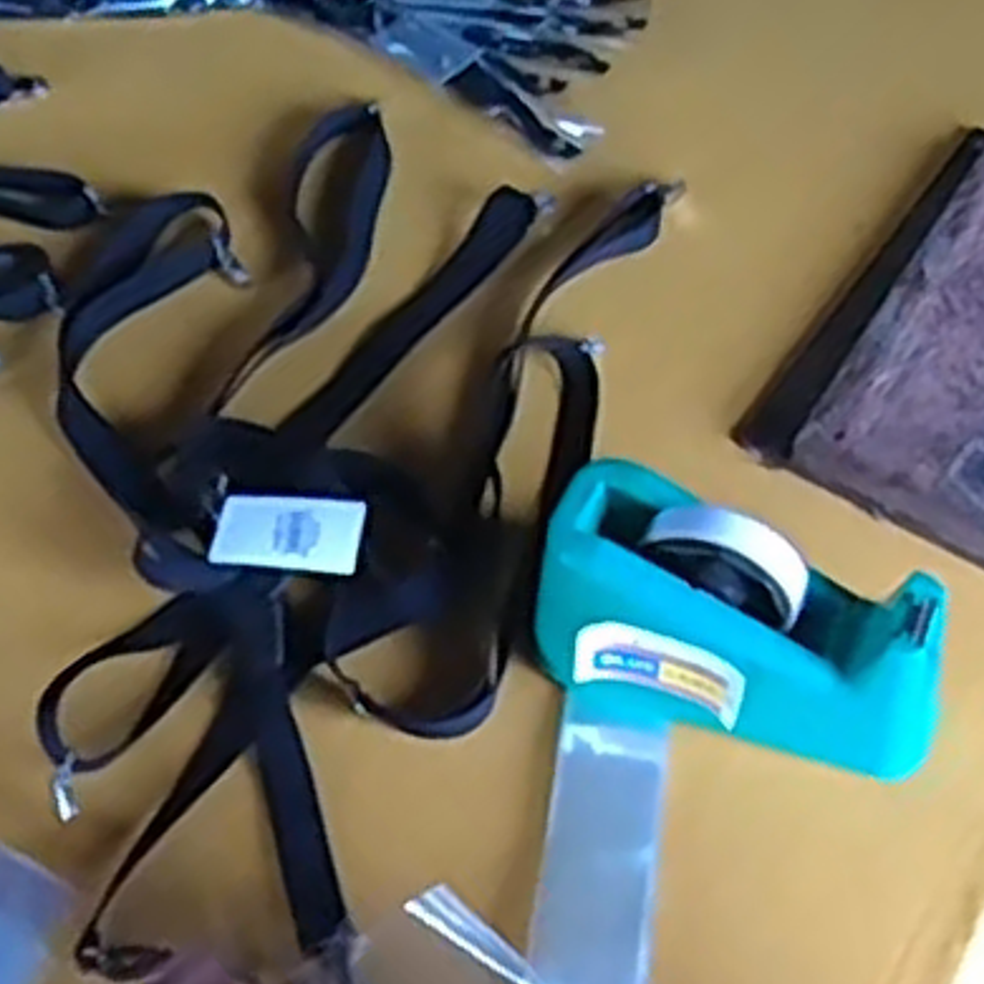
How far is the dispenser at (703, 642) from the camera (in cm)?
72.7
